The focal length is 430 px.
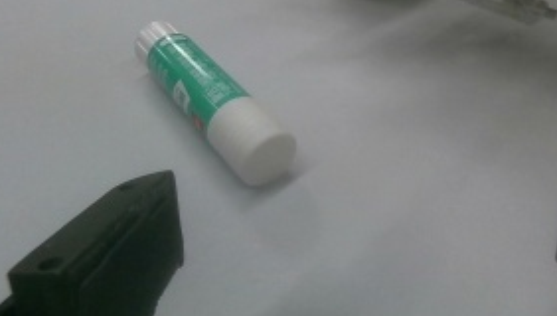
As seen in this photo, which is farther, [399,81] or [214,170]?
[399,81]

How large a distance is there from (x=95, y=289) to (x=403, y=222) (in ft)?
0.41

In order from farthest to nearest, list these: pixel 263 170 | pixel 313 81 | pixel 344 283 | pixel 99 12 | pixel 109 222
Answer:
pixel 99 12
pixel 313 81
pixel 263 170
pixel 344 283
pixel 109 222

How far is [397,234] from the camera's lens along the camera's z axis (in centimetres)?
15.9

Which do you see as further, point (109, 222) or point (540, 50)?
point (540, 50)

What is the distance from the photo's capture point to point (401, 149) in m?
0.19

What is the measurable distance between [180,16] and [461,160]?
0.18 meters

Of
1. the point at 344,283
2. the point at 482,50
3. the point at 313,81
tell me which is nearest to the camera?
the point at 344,283

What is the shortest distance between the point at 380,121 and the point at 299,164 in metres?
0.05

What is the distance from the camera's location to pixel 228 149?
0.17m

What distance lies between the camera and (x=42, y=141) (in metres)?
0.19

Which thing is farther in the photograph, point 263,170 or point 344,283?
point 263,170

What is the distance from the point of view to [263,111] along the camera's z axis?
0.558 ft

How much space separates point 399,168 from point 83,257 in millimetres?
142

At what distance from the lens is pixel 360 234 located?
0.16 metres

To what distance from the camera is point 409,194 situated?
172 mm

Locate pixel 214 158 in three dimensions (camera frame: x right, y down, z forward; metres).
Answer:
(-0.027, 0.000, 0.186)

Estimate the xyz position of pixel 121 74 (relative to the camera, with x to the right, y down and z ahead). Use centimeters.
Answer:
(-7.8, -4.2, 22.6)

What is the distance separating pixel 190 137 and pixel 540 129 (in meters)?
0.17

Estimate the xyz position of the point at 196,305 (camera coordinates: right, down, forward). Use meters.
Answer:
(-0.026, 0.048, 0.143)

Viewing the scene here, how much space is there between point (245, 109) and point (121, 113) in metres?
0.07

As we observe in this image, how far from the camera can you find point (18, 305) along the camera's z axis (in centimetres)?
6.0

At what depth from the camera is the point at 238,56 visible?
23.6cm
